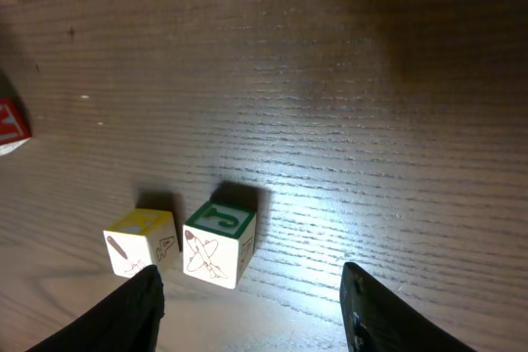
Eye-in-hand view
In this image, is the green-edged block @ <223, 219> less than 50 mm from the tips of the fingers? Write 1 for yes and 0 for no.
0
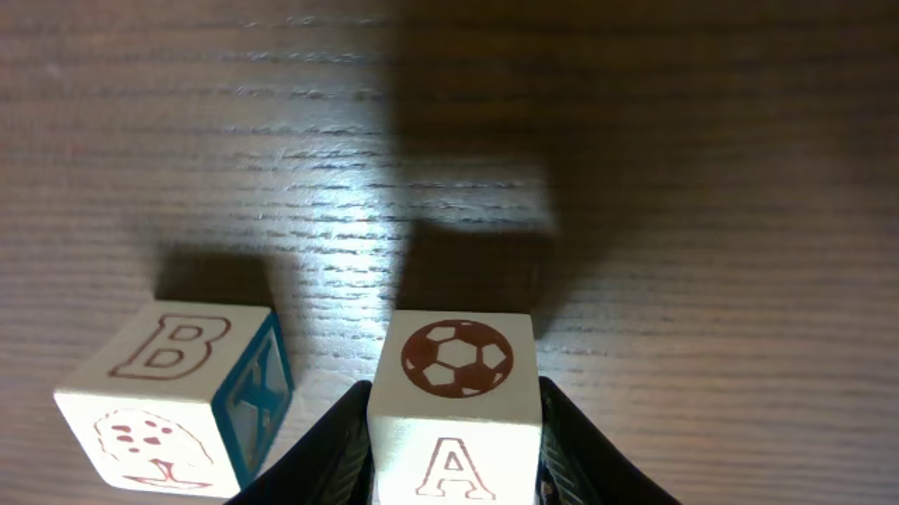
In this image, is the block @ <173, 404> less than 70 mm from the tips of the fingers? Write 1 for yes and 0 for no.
1
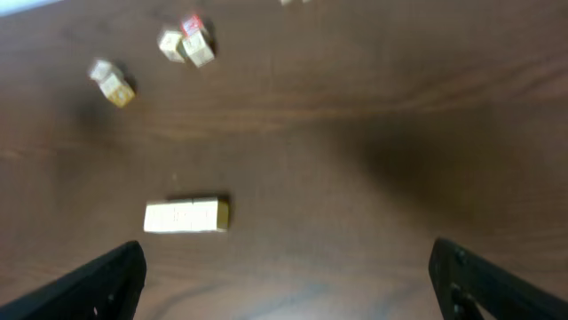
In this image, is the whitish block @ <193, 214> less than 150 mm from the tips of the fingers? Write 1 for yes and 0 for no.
0
